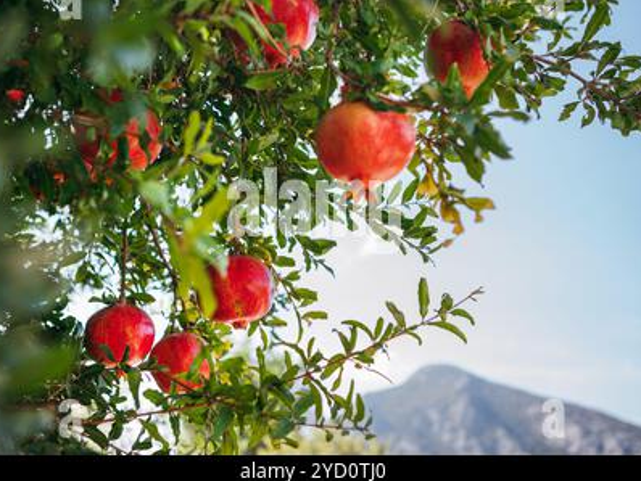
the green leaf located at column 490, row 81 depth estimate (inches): 39
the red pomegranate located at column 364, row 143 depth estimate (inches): 41
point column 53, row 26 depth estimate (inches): 42
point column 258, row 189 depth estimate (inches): 58
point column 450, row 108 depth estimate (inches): 38
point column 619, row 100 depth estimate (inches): 54
